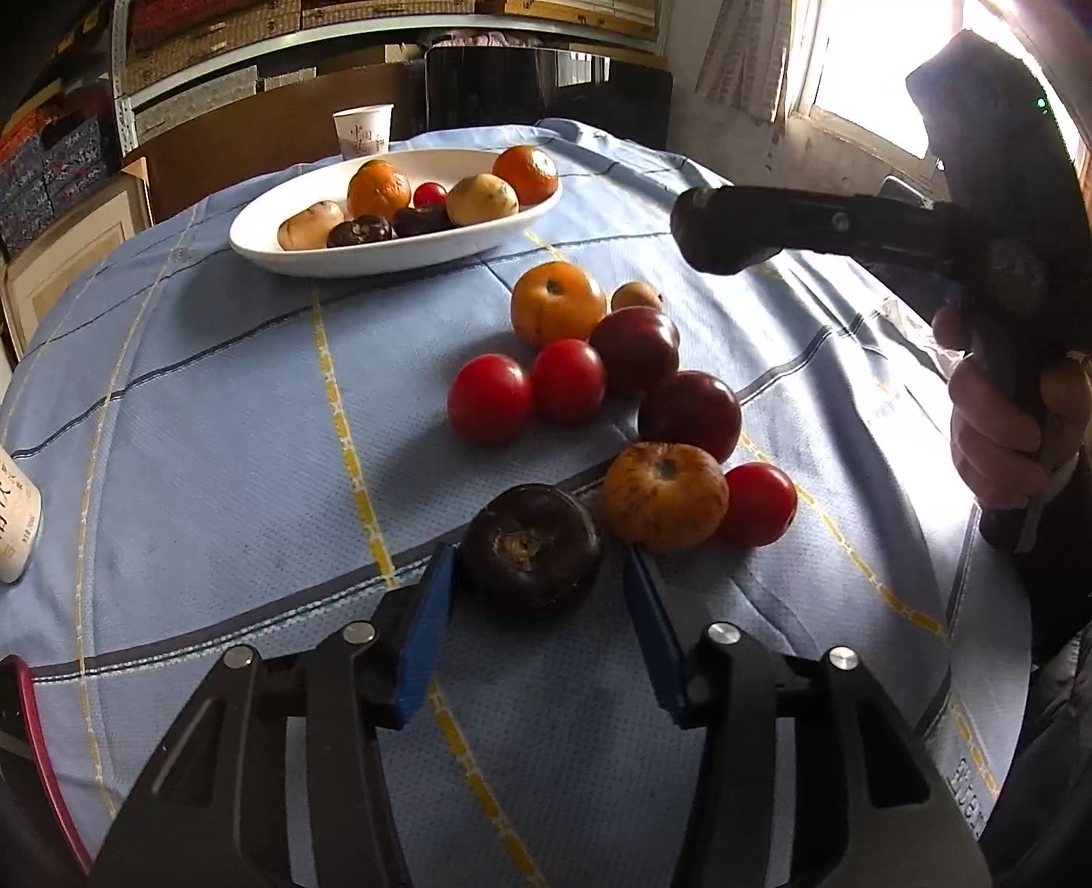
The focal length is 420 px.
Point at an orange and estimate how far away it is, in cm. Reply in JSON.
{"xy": [557, 302], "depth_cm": 17.2}
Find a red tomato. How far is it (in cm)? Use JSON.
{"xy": [759, 504], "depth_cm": 12.3}
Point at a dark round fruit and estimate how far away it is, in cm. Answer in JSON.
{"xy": [531, 547], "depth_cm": 11.5}
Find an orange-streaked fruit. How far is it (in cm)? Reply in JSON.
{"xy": [664, 496], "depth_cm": 11.9}
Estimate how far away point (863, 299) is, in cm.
30.0
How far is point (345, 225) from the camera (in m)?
0.211
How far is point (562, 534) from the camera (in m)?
0.118
